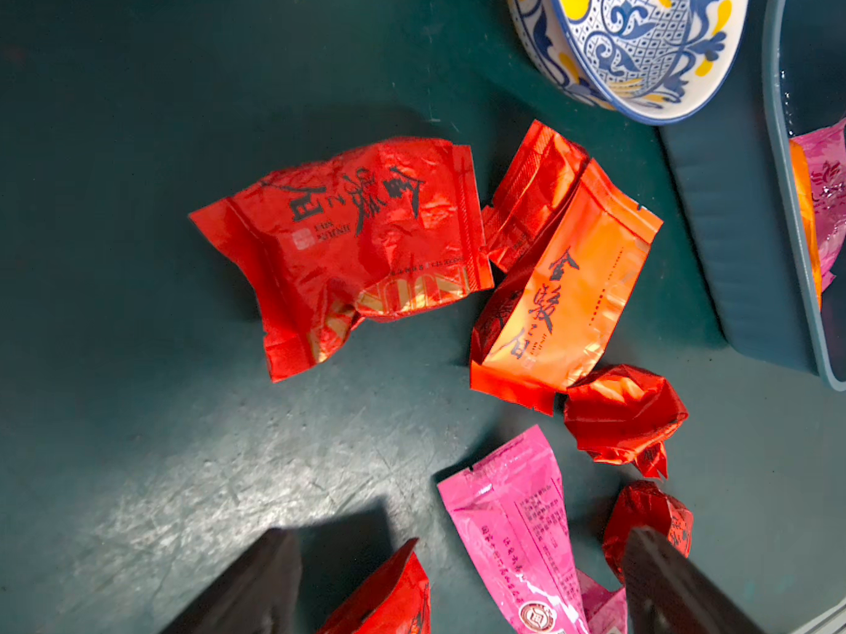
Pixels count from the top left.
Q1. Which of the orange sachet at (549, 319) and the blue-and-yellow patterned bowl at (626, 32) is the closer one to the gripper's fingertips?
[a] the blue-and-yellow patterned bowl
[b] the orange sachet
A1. [b]

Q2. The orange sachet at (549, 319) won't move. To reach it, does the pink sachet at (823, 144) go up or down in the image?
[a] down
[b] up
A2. [a]

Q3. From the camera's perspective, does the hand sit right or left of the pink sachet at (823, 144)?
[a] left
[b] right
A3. [a]

